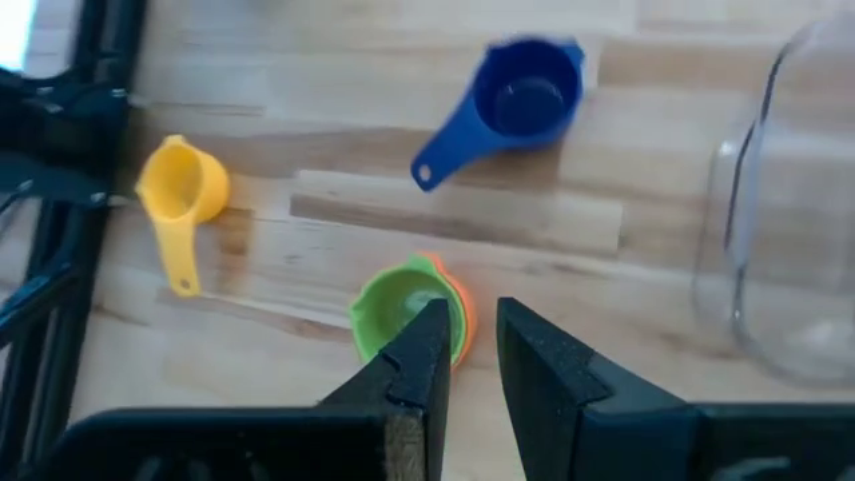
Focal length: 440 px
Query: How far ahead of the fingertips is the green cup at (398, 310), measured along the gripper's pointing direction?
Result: Around 19.9 centimetres.
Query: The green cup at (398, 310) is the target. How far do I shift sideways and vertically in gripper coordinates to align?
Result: Left by 3.9 centimetres / down by 11.1 centimetres.
